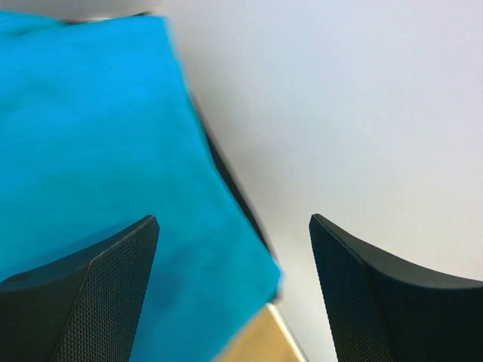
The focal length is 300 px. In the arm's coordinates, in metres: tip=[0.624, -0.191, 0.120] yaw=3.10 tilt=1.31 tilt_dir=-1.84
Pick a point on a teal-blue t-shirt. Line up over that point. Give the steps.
Teal-blue t-shirt: pixel (99, 128)
Spot straight below the gripper: (181, 235)
Error right in the picture ≈ -0.059 m
Error up in the picture ≈ 0.051 m
Picture right, in the arm's axes = (cos(yaw), sin(yaw)) = (cos(3.10), sin(3.10)) = (-0.999, 0.042)
Picture up, in the arm's axes = (-sin(yaw), cos(yaw)) = (-0.042, -0.999)
Move = error right × picture right + error up × picture up = -0.059 × (-0.999, 0.042) + 0.051 × (-0.042, -0.999) = (0.057, -0.053) m
Target = tip + move = (0.624, -0.191) + (0.057, -0.053) = (0.681, -0.244) m
Distance to move = √(0.057² + (-0.053)²) = 0.078 m
Already lined up (within 0.02 m)? 0.078 ≥ 0.02, so no
